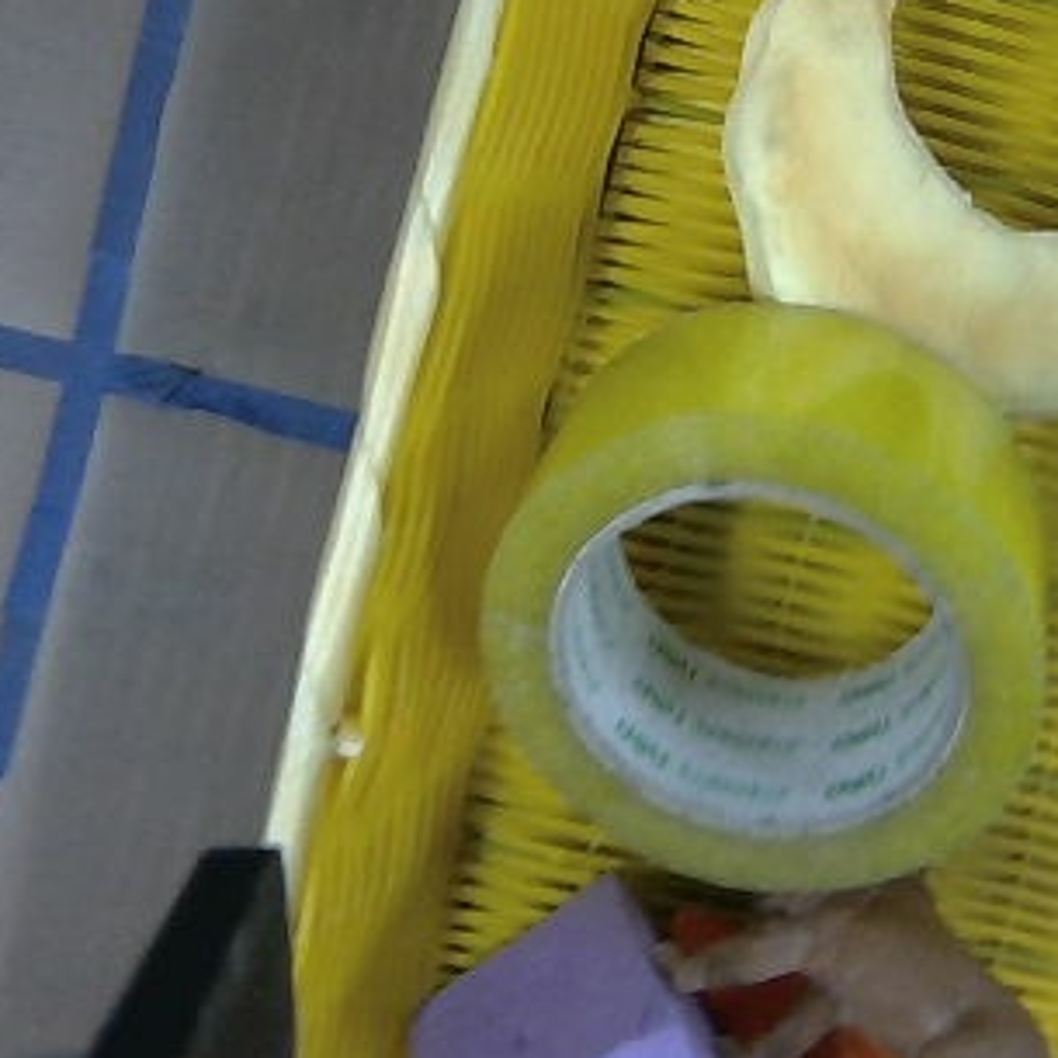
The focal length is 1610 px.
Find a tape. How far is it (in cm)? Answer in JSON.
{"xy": [737, 775], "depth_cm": 34.1}
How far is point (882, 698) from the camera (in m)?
0.349
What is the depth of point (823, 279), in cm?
33.5
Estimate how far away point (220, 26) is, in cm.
36.5
